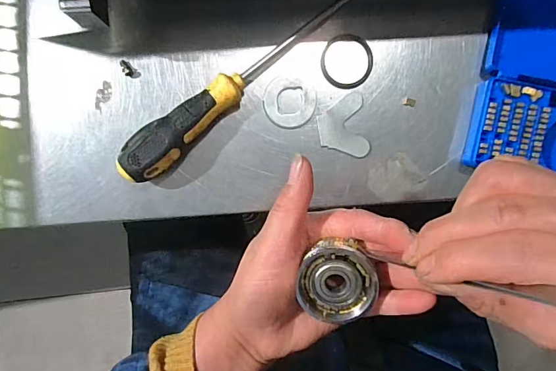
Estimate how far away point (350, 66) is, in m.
0.32
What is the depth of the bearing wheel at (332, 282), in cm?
24.5
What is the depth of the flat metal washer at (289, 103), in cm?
32.0
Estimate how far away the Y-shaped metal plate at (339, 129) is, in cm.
32.4
